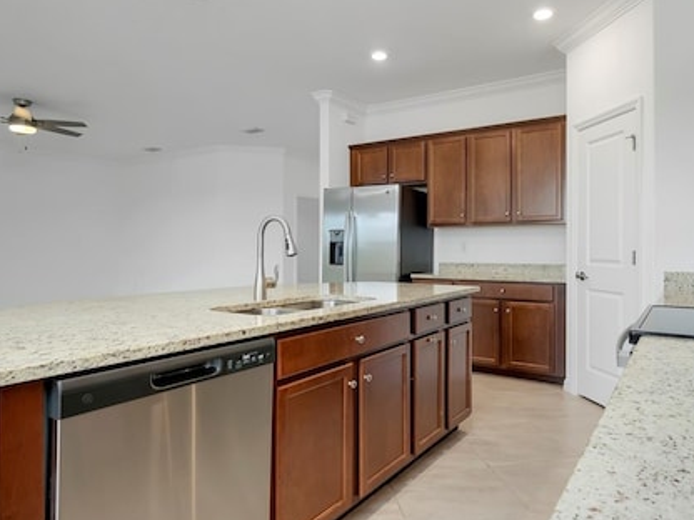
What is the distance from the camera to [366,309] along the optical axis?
78.5 inches

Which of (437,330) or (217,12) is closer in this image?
(437,330)

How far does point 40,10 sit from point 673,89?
4.03 meters

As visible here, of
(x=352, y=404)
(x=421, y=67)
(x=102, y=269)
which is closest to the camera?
(x=352, y=404)

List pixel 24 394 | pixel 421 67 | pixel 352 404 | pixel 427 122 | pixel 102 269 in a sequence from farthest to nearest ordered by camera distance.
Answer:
pixel 102 269, pixel 427 122, pixel 421 67, pixel 352 404, pixel 24 394

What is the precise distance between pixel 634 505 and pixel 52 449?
3.88 ft

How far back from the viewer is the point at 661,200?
268 cm

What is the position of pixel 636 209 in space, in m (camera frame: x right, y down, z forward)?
(1.88, -0.33, 2.97)

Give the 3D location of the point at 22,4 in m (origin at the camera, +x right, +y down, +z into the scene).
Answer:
(-2.06, -1.65, 3.36)

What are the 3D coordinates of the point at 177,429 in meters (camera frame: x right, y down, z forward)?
(-0.44, 0.45, 1.35)

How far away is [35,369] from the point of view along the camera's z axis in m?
1.10

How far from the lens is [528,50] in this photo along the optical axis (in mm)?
3778

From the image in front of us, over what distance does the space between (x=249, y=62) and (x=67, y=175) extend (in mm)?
5219

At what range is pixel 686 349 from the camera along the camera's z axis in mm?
1086

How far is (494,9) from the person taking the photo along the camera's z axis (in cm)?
316

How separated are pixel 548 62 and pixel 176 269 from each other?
625cm

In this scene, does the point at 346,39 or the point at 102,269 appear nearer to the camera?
the point at 346,39

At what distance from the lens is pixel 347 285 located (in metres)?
3.06

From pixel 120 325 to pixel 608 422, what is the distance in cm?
139

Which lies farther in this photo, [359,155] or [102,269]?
[102,269]

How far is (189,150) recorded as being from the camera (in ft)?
25.9

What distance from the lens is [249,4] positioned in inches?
128

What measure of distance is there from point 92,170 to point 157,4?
19.1ft
